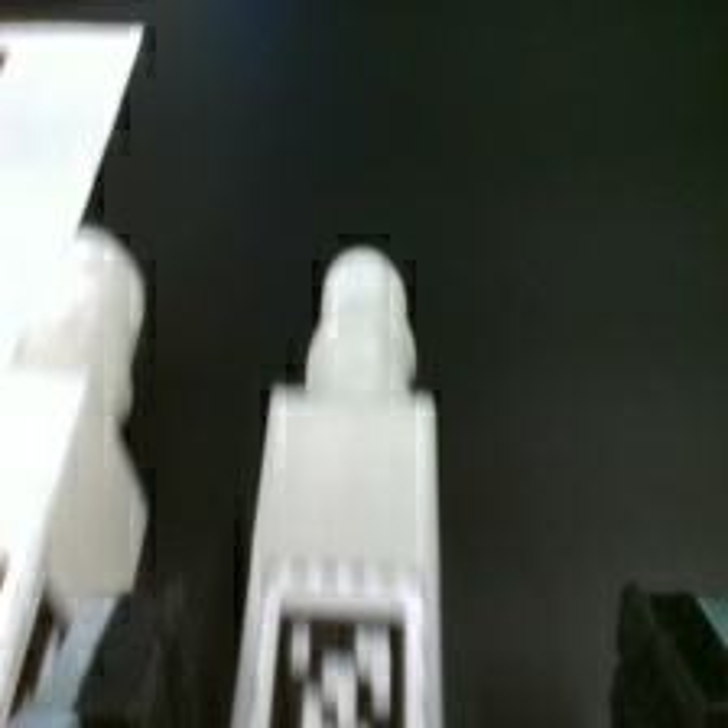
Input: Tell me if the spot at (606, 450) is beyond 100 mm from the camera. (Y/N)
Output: Y.
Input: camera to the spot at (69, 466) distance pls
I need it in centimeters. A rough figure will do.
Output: 9 cm.
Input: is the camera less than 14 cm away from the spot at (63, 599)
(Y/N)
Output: Y.
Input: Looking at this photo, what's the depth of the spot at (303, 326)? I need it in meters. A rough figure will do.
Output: 0.14 m.
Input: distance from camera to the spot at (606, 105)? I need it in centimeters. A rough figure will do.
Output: 17 cm.
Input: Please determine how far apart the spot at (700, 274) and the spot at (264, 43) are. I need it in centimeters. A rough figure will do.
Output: 15 cm.
